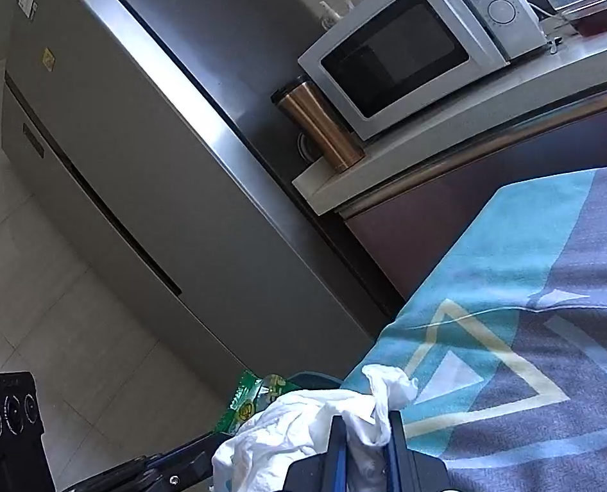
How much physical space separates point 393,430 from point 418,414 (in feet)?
0.437

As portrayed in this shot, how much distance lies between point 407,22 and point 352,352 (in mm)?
687

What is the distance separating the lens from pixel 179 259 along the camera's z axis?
37.56 inches

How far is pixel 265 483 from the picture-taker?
11.0cm

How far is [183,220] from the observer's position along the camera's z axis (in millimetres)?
846

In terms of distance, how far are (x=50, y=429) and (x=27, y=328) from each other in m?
0.363

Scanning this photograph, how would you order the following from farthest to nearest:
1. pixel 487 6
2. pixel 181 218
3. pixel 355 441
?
pixel 181 218
pixel 487 6
pixel 355 441

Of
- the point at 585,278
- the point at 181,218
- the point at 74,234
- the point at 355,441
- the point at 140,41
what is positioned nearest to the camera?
the point at 355,441

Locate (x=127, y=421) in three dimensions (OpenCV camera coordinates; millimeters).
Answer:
(-677, 604, 1251)

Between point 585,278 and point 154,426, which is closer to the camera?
point 585,278

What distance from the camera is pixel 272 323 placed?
91.7 cm

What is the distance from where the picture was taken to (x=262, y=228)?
72.9 cm

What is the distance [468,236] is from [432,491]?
331mm

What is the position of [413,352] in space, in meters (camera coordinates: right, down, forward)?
(0.082, 0.078, 0.277)

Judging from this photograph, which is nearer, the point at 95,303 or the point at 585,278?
the point at 585,278

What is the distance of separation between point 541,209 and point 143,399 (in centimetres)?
143.3

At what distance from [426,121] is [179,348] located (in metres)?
1.131

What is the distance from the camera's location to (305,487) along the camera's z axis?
80mm

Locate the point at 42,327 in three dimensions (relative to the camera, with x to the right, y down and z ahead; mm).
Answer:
(-961, 230, 1184)

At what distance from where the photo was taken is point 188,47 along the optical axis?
724 millimetres

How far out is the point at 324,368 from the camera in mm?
924

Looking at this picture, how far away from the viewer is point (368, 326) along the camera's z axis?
773mm

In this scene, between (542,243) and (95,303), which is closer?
(542,243)
